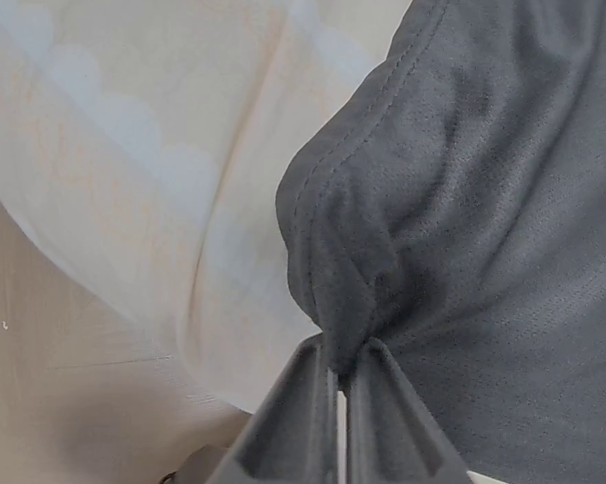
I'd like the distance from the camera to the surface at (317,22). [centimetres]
11.3 centimetres.
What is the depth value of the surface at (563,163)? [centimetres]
12.8 centimetres.
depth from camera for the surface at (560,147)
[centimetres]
12.8 centimetres.
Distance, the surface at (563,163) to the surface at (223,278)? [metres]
0.144 metres.
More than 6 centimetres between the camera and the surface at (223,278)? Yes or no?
Yes.
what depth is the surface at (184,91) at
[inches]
4.1 inches.
